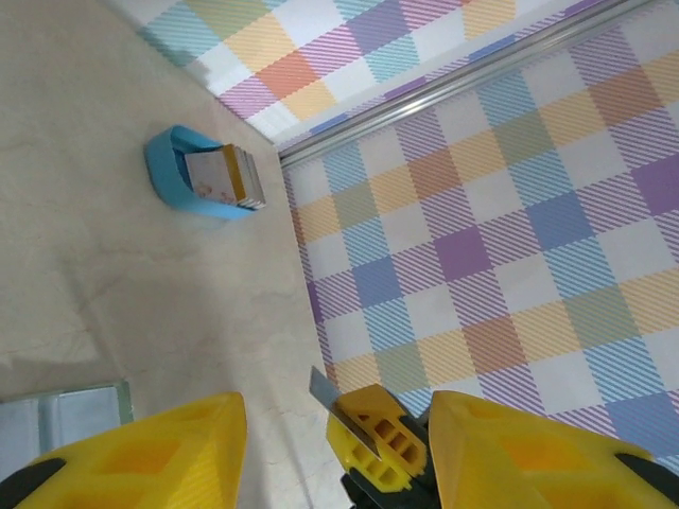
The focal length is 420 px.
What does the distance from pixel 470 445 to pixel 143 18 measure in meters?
0.692

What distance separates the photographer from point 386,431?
0.256 m

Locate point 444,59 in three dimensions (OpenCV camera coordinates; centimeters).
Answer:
(21.9, -38.8, 81.9)

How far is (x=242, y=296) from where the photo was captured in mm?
605

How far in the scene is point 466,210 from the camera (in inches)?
32.21

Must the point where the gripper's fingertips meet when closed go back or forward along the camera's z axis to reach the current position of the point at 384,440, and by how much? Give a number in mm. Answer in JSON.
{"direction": "forward", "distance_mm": 161}

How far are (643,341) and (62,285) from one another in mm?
804

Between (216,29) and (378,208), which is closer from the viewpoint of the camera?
(216,29)

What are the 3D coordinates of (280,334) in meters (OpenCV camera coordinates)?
(-0.085, 0.126, 0.669)

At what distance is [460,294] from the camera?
0.791 m

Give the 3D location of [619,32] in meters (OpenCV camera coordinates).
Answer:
(0.530, -0.416, 0.766)

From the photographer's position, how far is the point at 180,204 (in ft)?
1.701

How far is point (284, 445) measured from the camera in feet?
1.881

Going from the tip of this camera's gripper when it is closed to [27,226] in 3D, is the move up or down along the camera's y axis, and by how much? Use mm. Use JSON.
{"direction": "up", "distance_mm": 60}

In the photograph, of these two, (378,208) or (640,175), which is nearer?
(640,175)

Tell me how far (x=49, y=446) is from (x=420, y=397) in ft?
2.047

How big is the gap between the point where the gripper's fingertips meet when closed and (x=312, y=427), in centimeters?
61.9

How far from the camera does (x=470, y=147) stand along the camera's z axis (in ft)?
2.750

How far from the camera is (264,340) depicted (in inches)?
24.29

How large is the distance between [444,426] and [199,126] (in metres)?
0.667

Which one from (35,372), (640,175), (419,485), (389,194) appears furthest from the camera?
(389,194)

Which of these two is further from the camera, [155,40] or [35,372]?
[155,40]

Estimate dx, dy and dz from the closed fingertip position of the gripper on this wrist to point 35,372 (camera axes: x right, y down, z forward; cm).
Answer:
(-22.4, 5.2, 21.6)

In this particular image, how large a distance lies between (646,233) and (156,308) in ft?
2.496

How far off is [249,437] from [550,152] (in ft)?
2.331

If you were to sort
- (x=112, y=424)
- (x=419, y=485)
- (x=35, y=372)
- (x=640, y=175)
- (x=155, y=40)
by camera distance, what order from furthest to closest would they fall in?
(x=640, y=175) > (x=155, y=40) > (x=112, y=424) > (x=35, y=372) > (x=419, y=485)

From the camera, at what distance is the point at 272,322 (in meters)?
0.656
